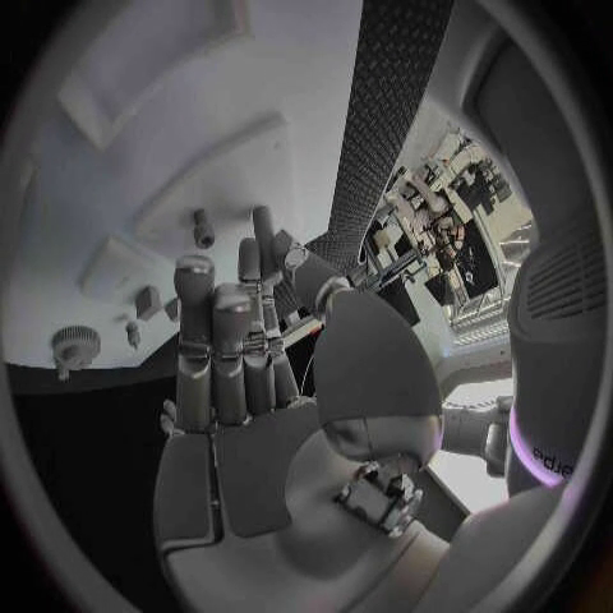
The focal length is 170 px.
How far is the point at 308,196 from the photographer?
0.539 ft

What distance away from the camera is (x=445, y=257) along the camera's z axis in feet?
6.673

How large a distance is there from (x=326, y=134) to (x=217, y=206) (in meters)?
0.095

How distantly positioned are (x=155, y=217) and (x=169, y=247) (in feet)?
0.095

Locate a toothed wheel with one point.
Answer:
(73, 342)

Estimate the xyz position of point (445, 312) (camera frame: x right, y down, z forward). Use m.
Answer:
(3.220, 0.112, 3.074)

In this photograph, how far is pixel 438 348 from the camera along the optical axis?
319.6cm

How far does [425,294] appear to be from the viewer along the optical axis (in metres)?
3.217

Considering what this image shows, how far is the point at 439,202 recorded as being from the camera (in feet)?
5.538

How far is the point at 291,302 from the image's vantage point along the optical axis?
19.67 inches

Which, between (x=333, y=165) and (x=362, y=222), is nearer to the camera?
(x=333, y=165)

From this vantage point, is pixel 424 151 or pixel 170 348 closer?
pixel 170 348

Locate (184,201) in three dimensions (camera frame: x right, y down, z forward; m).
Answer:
(-0.076, -0.055, 0.088)

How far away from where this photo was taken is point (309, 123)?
0.095 m

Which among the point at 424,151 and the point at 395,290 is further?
the point at 424,151

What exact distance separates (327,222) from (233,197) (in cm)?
15.4

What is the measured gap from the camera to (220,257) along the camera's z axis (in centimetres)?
16.0

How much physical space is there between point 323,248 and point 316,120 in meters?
0.215
